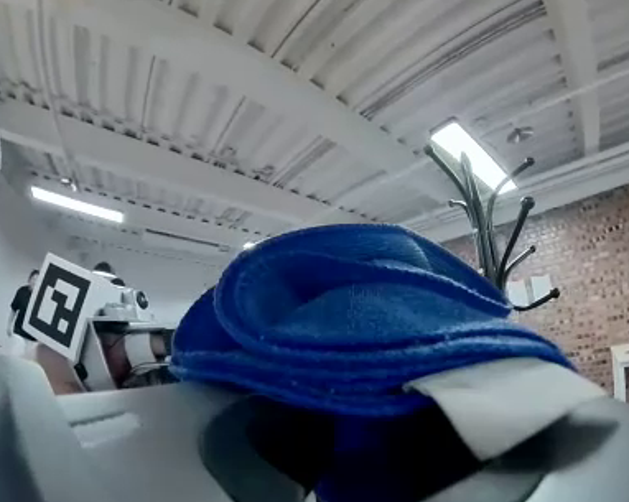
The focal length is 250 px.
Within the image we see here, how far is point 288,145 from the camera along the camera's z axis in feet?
7.202

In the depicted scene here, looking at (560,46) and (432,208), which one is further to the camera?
(432,208)

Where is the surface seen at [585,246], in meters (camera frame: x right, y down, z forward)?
(2.448, 0.006, 1.426)

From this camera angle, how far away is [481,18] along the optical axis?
2.680 feet

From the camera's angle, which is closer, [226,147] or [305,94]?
[305,94]

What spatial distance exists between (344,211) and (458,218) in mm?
1535

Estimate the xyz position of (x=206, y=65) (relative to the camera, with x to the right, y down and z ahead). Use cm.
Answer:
(-66.0, -99.7, 119.4)

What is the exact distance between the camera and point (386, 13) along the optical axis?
96.0 cm

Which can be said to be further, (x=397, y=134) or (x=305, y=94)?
(x=397, y=134)

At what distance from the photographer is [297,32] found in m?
1.149

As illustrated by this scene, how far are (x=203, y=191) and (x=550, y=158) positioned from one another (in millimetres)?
3660

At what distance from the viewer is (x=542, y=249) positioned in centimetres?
179.7

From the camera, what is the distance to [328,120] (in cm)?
157.9

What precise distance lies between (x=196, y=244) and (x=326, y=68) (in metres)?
3.731

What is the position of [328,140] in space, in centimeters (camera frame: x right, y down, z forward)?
(9.1, -96.1, 207.5)

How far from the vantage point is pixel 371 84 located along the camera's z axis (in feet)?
4.745

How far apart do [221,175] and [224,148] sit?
365 mm

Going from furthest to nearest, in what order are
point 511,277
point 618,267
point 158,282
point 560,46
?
point 158,282 → point 511,277 → point 618,267 → point 560,46

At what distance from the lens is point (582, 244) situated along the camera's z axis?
4.774 feet

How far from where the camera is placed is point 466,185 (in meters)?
0.469

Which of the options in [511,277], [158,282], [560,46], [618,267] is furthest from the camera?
[158,282]

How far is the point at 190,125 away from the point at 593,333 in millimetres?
3990

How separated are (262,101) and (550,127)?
2363 millimetres
